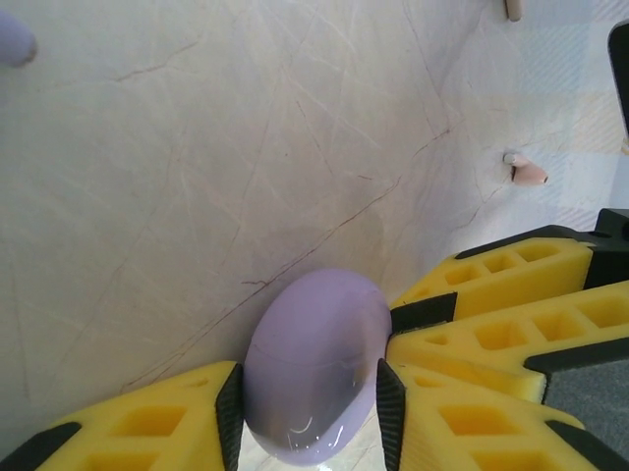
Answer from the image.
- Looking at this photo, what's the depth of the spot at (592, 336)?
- 3.2 in.
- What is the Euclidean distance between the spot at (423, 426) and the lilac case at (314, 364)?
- 1.2 in.
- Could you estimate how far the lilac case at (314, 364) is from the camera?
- 3.4 in.
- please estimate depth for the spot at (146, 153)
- 2.7 in.
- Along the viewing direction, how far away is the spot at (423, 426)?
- 2.5 in.
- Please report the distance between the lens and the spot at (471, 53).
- 5.8 in.
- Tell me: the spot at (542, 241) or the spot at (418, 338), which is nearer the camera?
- The spot at (418, 338).
